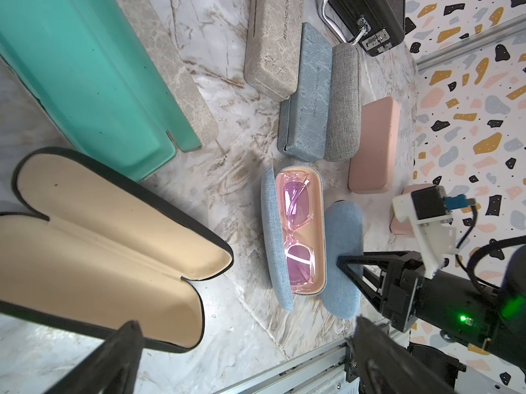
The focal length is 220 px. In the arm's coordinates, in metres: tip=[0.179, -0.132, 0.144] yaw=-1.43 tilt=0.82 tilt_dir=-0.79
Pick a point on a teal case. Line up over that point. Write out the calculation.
Teal case: pixel (70, 45)
Going straight down, the gripper lands at: (151, 265)
Gap right in the image ~ -0.052 m
Gap up in the image ~ 0.157 m
Image right, in the arm's axes = (cos(yaw), sin(yaw)) = (cos(-1.43), sin(-1.43)) = (0.140, -0.990)
Image up, in the arm's axes = (-sin(yaw), cos(yaw)) = (0.990, 0.140)
Move = gap right * image right + gap up * image up = -0.052 * (0.140, -0.990) + 0.157 * (0.990, 0.140) = (0.148, 0.073) m
Goal = tip + move = (0.179, -0.132) + (0.148, 0.073) = (0.327, -0.059) m
Length of the move = sqrt(0.148**2 + 0.073**2) = 0.165 m
Lined up to begin with (within 0.02 m)? 0.165 >= 0.02, so no
